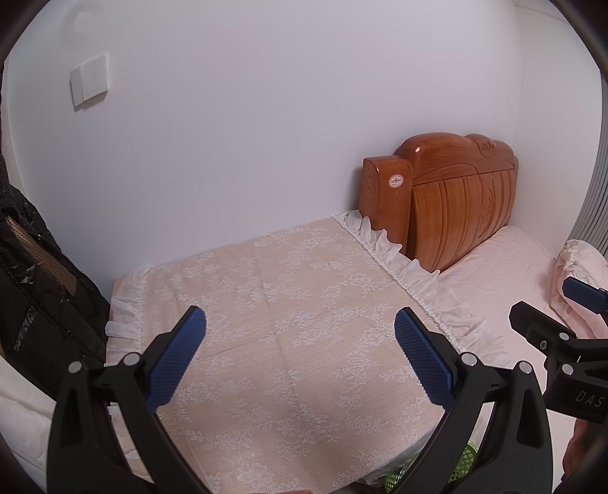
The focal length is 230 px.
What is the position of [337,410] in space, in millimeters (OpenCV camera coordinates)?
(56, 244, 285)

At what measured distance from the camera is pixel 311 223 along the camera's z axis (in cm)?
68.0

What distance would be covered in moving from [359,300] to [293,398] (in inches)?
9.24

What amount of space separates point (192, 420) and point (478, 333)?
0.536 m

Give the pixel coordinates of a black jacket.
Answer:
(34,288)

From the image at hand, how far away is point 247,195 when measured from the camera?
555 mm

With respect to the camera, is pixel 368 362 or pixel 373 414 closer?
pixel 373 414

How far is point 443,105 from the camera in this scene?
62.9 centimetres

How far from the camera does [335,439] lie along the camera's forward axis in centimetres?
24.8

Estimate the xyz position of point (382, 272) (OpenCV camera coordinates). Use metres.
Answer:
(0.192, 0.057, 0.516)

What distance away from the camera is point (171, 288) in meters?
0.482

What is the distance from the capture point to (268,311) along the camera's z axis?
44.5cm

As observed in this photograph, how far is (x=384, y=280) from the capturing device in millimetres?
497

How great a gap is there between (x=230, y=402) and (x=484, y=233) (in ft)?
4.415

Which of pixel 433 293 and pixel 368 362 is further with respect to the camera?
pixel 433 293

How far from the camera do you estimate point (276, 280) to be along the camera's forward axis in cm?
50.8

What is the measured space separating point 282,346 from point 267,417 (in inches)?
5.20

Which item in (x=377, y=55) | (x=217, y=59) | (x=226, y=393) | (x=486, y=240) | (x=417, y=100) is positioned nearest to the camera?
(x=226, y=393)
